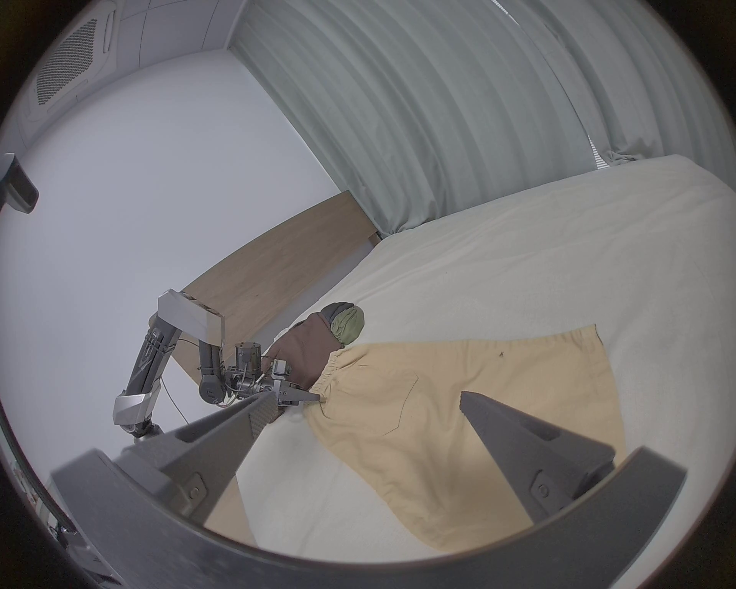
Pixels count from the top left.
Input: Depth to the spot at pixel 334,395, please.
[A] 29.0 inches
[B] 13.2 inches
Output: [B]
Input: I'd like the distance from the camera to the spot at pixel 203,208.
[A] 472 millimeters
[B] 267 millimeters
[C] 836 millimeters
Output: [C]
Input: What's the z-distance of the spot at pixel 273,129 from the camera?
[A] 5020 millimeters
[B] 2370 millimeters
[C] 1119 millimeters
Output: [C]
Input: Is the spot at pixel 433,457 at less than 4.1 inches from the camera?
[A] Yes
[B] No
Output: [B]
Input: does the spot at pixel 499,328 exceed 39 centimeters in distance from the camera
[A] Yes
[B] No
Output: [B]
